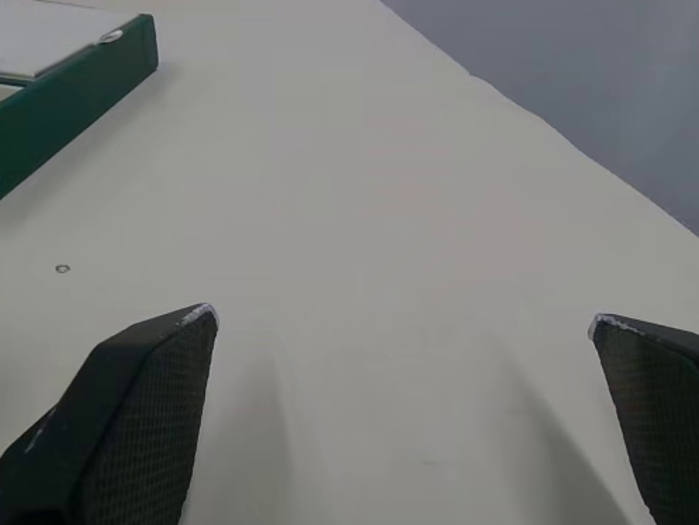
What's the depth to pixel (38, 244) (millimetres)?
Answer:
~150 mm.
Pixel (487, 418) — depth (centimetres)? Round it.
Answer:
~12 cm.
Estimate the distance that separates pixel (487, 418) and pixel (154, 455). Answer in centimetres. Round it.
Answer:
~7 cm.
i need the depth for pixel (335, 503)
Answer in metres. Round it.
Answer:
~0.10 m.
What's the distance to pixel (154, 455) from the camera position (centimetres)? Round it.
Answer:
~7 cm.
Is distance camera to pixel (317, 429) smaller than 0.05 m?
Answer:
No.
